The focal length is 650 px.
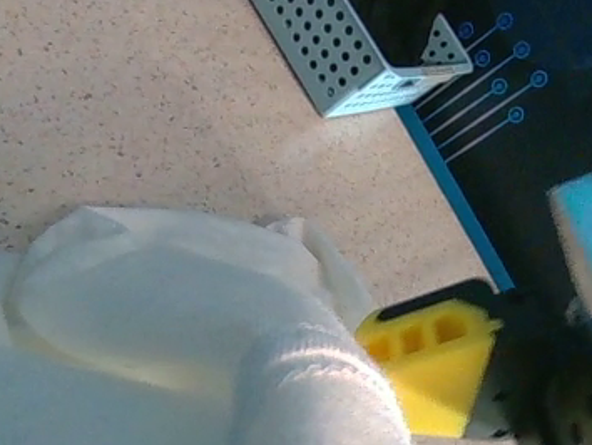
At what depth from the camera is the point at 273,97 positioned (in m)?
0.576

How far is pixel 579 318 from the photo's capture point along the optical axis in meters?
0.196

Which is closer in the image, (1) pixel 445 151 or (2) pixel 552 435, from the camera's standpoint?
(2) pixel 552 435

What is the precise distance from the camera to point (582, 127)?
26.99 inches

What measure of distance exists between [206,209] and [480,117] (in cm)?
41.4

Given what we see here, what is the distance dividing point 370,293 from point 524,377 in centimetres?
32.3

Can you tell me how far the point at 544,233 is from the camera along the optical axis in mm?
722

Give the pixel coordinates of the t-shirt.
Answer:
(91, 390)

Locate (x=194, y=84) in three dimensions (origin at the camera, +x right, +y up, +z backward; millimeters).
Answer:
(-78, 105, -512)

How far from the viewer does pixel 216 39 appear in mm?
563

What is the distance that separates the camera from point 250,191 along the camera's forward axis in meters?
0.492

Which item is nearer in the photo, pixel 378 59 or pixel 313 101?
pixel 378 59

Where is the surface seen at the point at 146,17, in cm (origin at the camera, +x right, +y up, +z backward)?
(-11.4, 15.5, -51.1)

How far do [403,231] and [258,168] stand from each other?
17.5 centimetres

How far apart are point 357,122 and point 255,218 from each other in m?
0.221

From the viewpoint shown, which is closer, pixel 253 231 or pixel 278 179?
pixel 253 231

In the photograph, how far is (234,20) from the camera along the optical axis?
0.597 m

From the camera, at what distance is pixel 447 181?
29.47 inches
